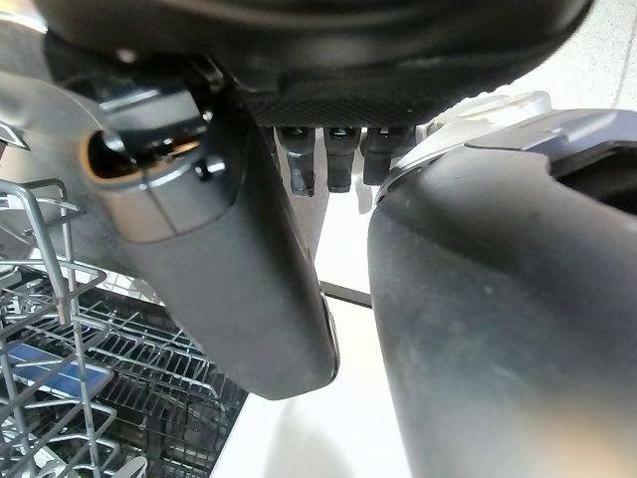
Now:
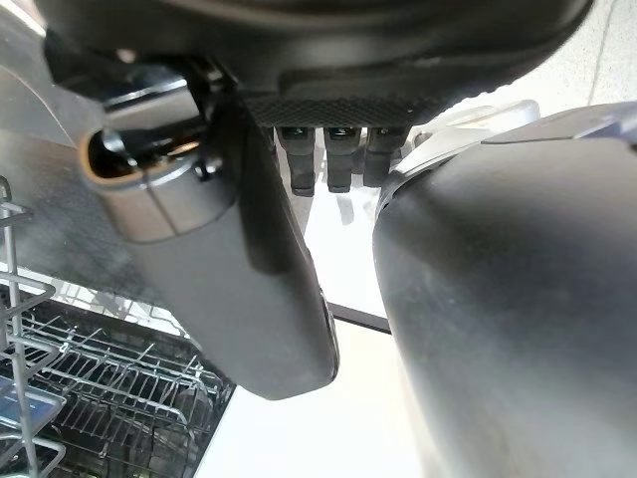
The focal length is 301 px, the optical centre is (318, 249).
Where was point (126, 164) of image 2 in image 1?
on the gripper
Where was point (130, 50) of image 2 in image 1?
on the gripper
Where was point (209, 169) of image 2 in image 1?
on the gripper
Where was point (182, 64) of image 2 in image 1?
on the gripper
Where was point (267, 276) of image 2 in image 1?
on the gripper
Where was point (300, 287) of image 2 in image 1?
on the gripper
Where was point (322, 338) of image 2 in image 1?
on the gripper
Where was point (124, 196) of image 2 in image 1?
on the gripper
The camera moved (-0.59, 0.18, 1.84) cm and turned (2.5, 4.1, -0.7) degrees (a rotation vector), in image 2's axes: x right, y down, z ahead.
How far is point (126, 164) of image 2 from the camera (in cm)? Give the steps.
Same point in image 1: it moves with the camera, so can't triangulate
Depth: about 4.4 cm
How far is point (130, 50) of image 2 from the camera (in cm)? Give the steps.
Same point in image 1: it moves with the camera, so can't triangulate
Depth: about 3.9 cm
